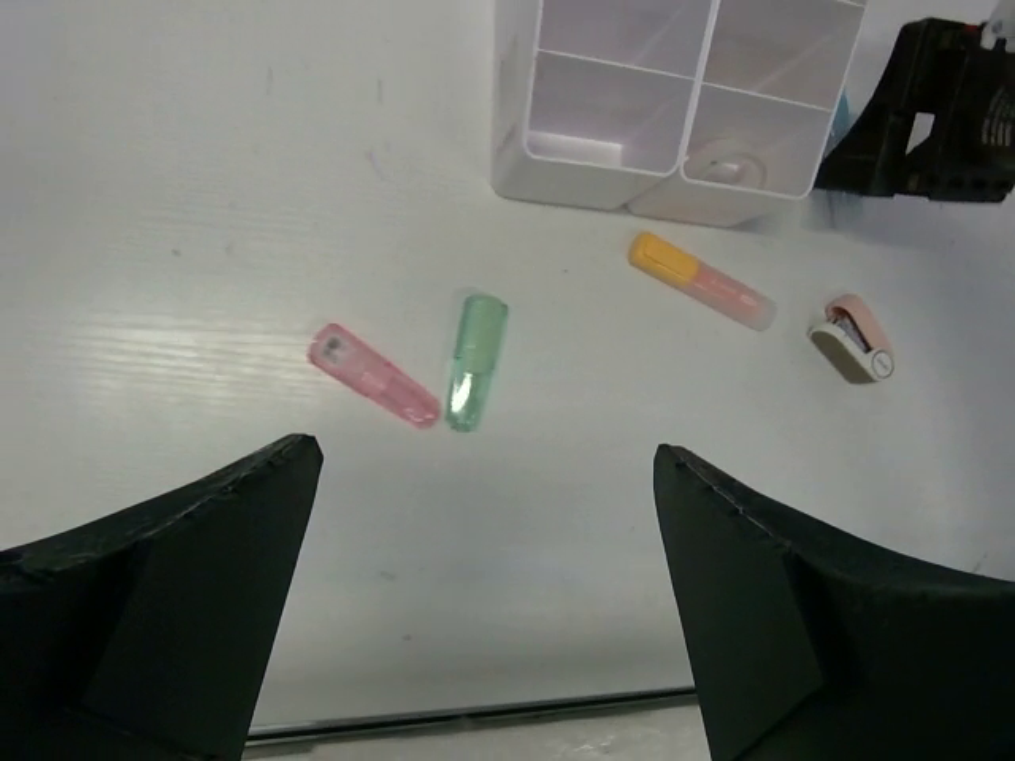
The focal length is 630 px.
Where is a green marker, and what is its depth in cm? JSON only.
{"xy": [484, 316], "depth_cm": 38.3}
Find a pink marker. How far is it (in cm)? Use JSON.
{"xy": [337, 352], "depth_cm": 35.6}
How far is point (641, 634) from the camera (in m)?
0.420
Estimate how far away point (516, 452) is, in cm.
39.8
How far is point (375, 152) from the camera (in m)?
0.378
